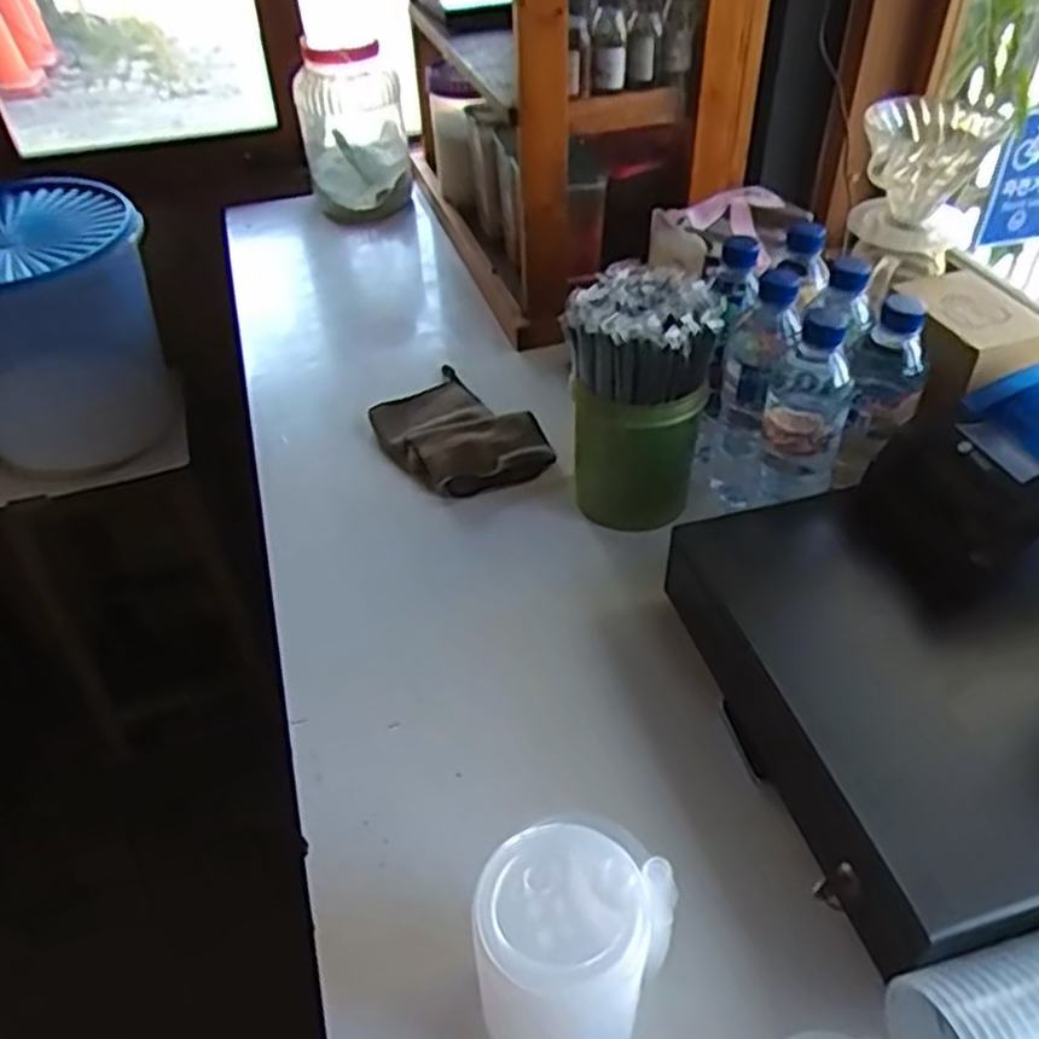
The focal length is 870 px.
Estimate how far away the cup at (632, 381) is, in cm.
76.9
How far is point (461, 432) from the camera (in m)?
0.885
